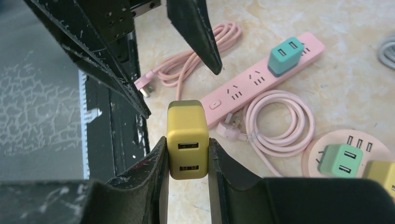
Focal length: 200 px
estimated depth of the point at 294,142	31.3cm
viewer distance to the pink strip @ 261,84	31.2cm
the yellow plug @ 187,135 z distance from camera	11.8cm
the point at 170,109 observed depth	14.1cm
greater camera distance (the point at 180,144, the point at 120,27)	the point at 120,27
